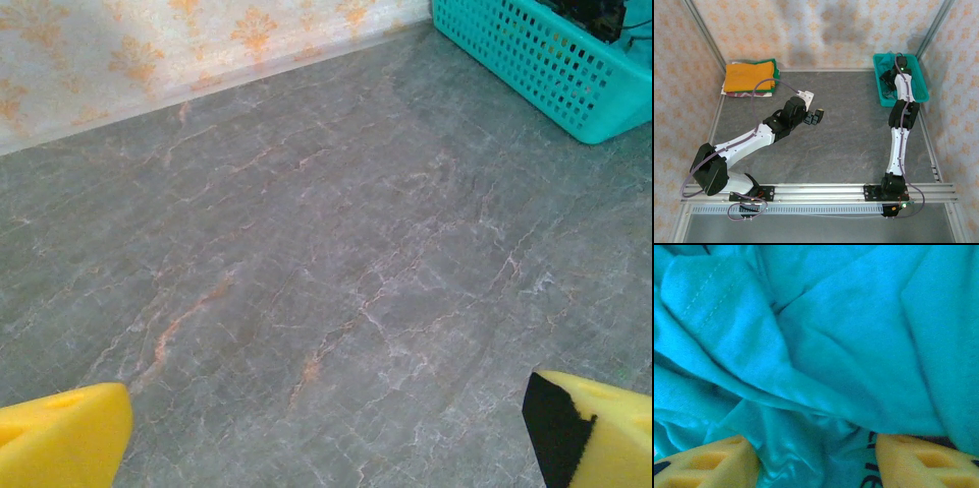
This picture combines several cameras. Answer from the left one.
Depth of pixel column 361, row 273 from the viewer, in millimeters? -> 336 mm
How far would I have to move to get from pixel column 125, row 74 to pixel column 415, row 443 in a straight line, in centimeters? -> 46.7 cm
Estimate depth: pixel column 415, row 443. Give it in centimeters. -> 26.5 cm
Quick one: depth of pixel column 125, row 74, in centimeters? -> 44.7 cm
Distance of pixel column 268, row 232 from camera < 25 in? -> yes
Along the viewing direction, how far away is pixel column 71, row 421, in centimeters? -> 7.5 cm
